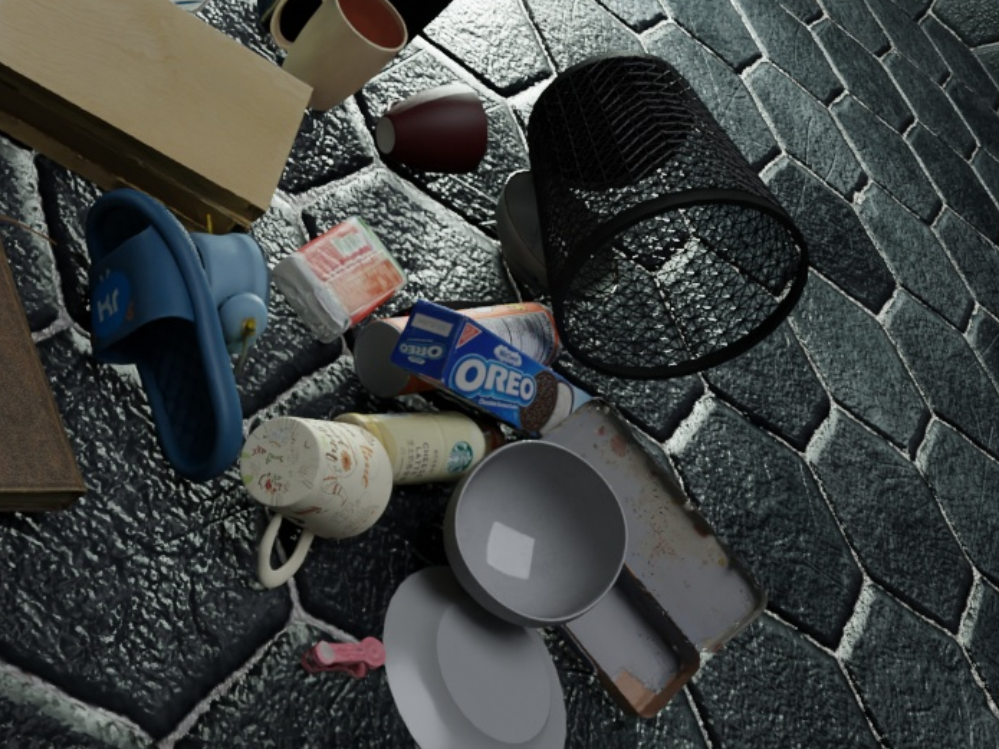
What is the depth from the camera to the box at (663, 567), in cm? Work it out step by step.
Edges: (543, 432), (712, 654)
Real size across the line of sight ≈ 22.0 cm
Size in pixels = √((712 - 543)² + (654 - 432)²) = 279 px
Focal length ≈ 1320 px
Distance from the camera = focal length × real size / size in pixels = 1320 × 22.0 / 279 = 104.1 cm
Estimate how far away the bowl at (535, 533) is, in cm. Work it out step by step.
Edges: (535, 440), (535, 627)
Real size across the line of sight ≈ 13.9 cm
Size in pixels = 627 - 440 = 187 px
Distance from the camera = focal length × real size / size in pixels = 1320 × 13.9 / 187 = 98.1 cm
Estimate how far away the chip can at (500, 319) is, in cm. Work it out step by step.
Edges: (353, 361), (557, 336)
Real size across the line of sight ≈ 17.5 cm
Size in pixels = √((557 - 353)² + (361 - 336)²) = 206 px
Distance from the camera = focal length × real size / size in pixels = 1320 × 17.5 / 206 = 112.1 cm
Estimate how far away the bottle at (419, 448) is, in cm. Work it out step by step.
Edges: (335, 419), (503, 440)
Real size across the line of sight ≈ 13.1 cm
Size in pixels = √((503 - 335)² + (440 - 419)²) = 169 px
Distance from the camera = focal length × real size / size in pixels = 1320 × 13.1 / 169 = 102.3 cm
